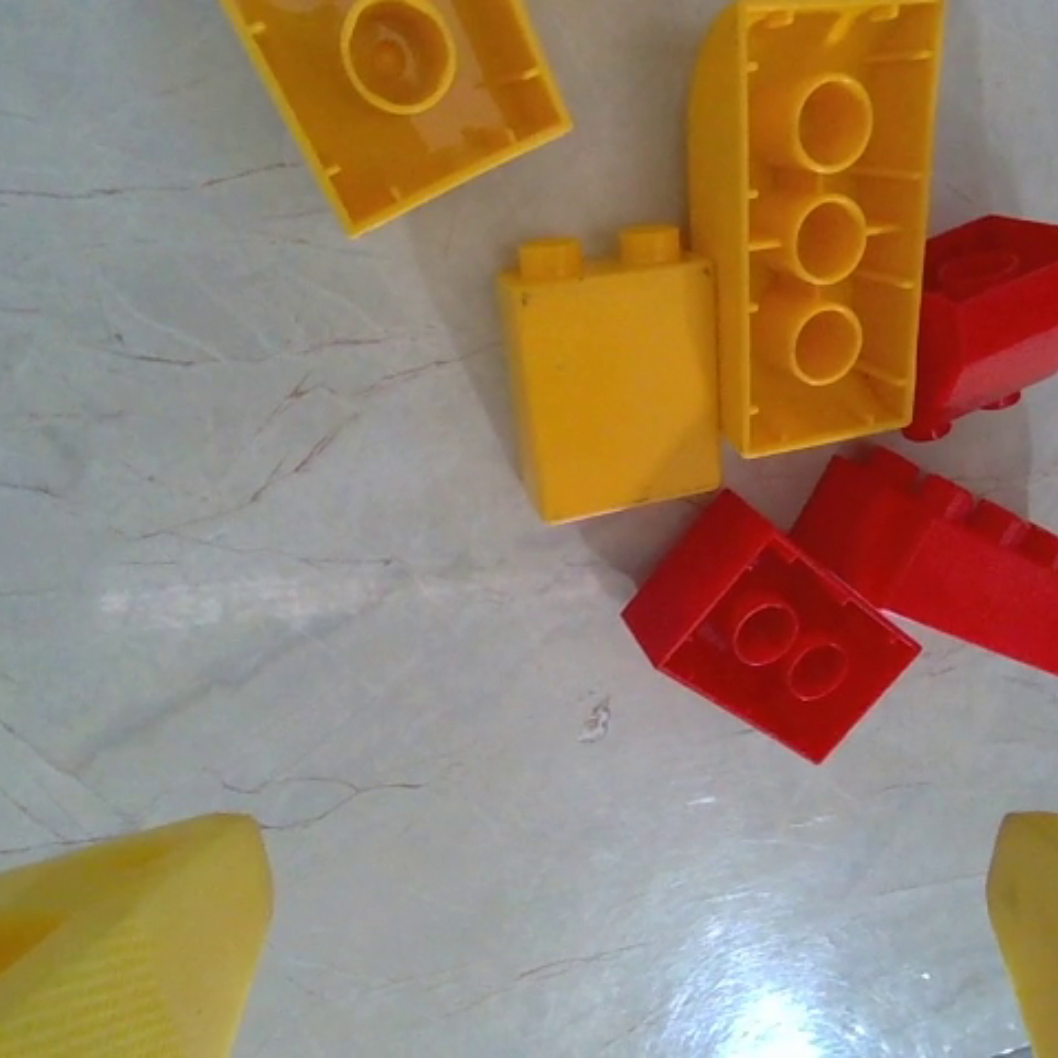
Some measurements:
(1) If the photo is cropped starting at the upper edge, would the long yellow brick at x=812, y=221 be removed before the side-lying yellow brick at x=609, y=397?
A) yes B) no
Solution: A
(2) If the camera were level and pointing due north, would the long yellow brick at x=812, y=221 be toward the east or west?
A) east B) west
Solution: A
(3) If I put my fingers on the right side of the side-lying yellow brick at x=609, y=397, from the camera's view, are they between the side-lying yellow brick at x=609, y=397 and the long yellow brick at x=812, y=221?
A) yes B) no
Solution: A
